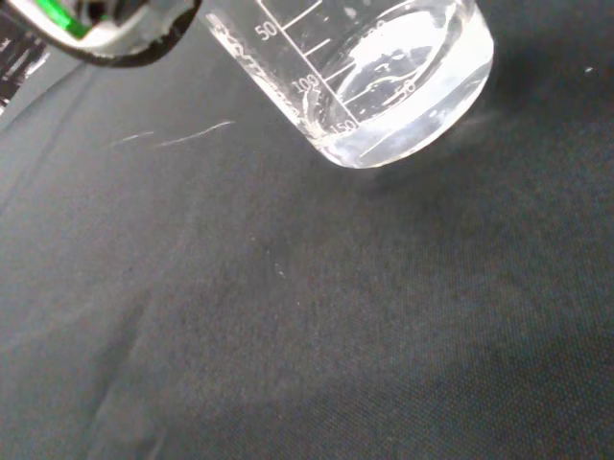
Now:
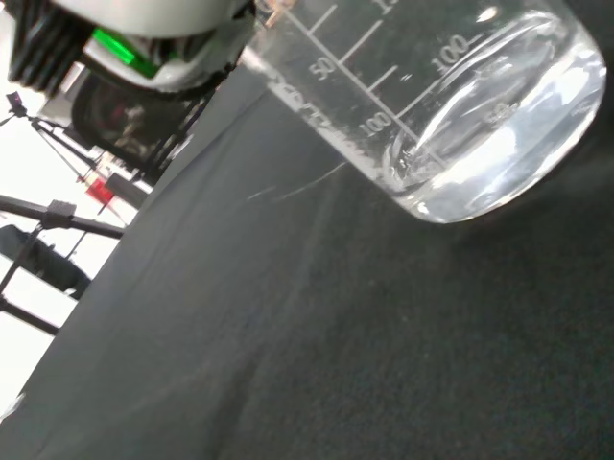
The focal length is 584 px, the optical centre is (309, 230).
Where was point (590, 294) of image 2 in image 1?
[417, 262]
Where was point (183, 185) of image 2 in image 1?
[44, 113]
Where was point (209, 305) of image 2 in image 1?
[88, 247]
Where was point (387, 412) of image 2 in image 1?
[264, 347]
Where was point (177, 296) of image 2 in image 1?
[49, 235]
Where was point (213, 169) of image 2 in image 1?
[80, 100]
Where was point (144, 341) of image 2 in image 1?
[14, 278]
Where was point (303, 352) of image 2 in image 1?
[190, 296]
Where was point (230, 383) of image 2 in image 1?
[118, 322]
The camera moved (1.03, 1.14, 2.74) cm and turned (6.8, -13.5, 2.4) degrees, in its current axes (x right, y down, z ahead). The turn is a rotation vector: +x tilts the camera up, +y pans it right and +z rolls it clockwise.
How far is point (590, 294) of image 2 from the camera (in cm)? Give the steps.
In image 1: (417, 262)
Lens distortion: small
With the camera's turn undone = (417, 262) rotated by (-6.8, 13.5, -2.4) degrees = (574, 330)
Shift in y = 330 - 294 = 36 px
Pixels from centre = 330 - 230 = 100 px
Depth = (focal length * move down - pixels from centre * move ahead) / shift = (584 * 1.14 - 100 * 2.74) / 36 = (665.76 - 274) / 36 = 391.76 / 36 = 10.9 cm
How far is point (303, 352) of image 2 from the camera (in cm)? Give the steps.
In image 1: (190, 296)
Lens distortion: small
With the camera's turn undone = (190, 296) rotated by (-6.8, 13.5, -2.4) degrees = (333, 368)
Shift in x = 333 - 303 = 30 px
Pixels from centre = 333 - 309 = 24 px
Depth = (focal length * move right - pixels from centre * move ahead) / shift = (584 * 1.03 - 24 * 2.74) / 30 = (601.52 - 65.76) / 30 = 535.76 / 30 = 17.9 cm
